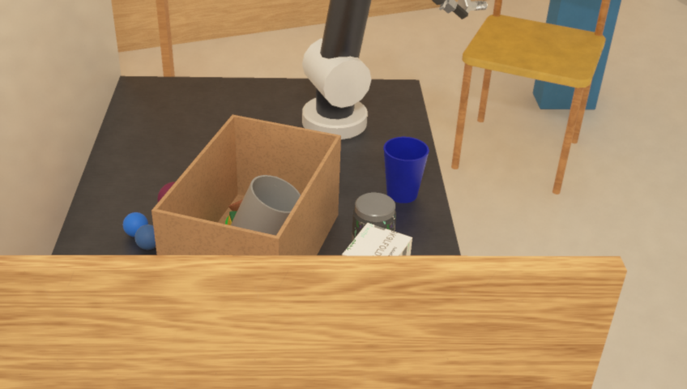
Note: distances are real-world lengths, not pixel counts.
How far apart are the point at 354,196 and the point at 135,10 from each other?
250.2 centimetres

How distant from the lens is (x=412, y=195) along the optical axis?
61.18 inches

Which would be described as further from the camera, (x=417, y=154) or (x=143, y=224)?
(x=417, y=154)

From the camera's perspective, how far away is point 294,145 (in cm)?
145.8

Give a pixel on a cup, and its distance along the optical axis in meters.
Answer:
[404,171], 1.507 meters

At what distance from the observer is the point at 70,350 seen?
30.13 inches

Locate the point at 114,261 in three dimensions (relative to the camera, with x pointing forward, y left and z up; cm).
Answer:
(72.1, 19.8, -5.8)

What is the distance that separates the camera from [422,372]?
80.0 cm

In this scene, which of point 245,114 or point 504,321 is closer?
point 504,321

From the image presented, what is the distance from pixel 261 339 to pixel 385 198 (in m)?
0.635

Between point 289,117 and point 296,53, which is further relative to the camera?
point 296,53

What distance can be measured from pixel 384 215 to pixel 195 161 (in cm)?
31.6

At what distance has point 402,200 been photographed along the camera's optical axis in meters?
1.555

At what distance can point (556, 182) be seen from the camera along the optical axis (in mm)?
2985

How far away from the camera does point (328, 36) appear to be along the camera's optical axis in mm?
1647

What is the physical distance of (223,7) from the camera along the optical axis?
3891 mm

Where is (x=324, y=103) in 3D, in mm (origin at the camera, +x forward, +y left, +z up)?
(1718, 39, 188)

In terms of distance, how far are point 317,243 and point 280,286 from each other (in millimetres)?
689
